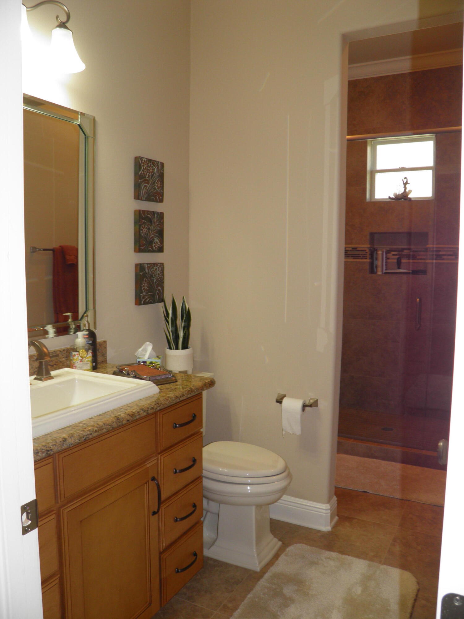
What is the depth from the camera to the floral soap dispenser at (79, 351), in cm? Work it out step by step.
Edges: (80, 331), (81, 370)
Physical span parallel to the image plane ≈ 15.7 cm
Span in the image = √((81 - 80)² + (370 - 331)²) = 39 px
Focal length ≈ 500 px
Distance from the camera = focal length × physical span / span in the image = 500 × 15.7 / 39 = 201.3 cm
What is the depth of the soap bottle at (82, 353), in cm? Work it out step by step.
Edges: (80, 331), (81, 370)
Physical span parallel to the image plane ≈ 15.6 cm
Span in the image = √((81 - 80)² + (370 - 331)²) = 39 px
Distance from the camera = focal length × physical span / span in the image = 500 × 15.6 / 39 = 200.0 cm
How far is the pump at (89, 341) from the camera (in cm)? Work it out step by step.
Edges: (83, 315), (97, 366)
Physical span parallel to the image plane ≈ 22.7 cm
Span in the image = √((97 - 83)² + (366 - 315)²) = 53 px
Distance from the camera = focal length × physical span / span in the image = 500 × 22.7 / 53 = 214.2 cm
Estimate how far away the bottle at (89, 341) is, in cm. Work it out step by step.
Edges: (84, 314), (98, 365)
Physical span parallel to the image plane ≈ 22.2 cm
Span in the image = √((98 - 84)² + (365 - 314)²) = 53 px
Distance from the camera = focal length × physical span / span in the image = 500 × 22.2 / 53 = 209.4 cm
